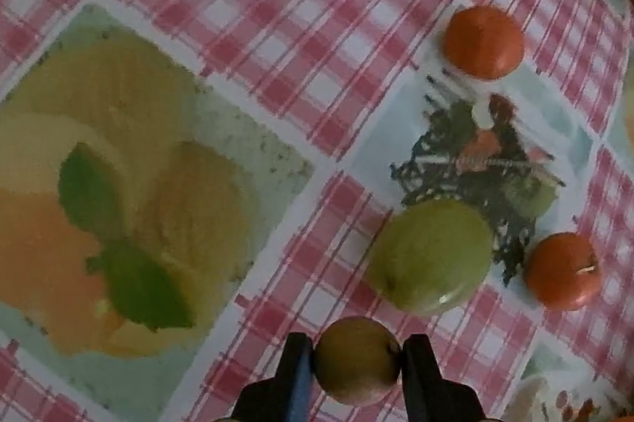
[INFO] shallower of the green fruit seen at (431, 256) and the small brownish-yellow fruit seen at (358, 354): the small brownish-yellow fruit
